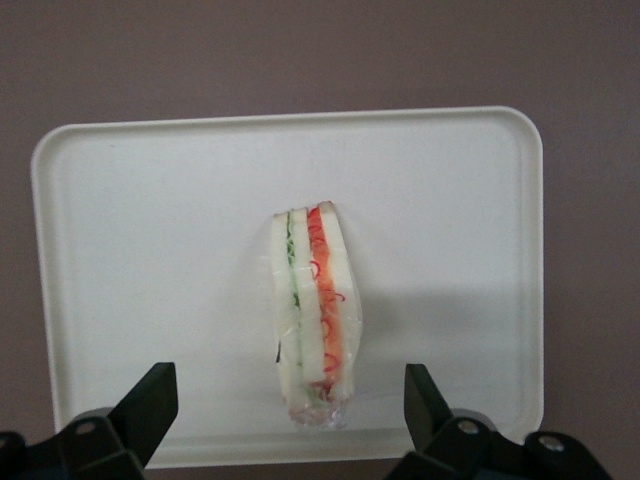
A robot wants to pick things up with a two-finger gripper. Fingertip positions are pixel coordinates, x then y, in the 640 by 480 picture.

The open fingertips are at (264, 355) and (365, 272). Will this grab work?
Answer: Yes

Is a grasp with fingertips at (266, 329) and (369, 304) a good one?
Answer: Yes

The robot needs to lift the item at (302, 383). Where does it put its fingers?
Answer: [[260, 314], [373, 300]]

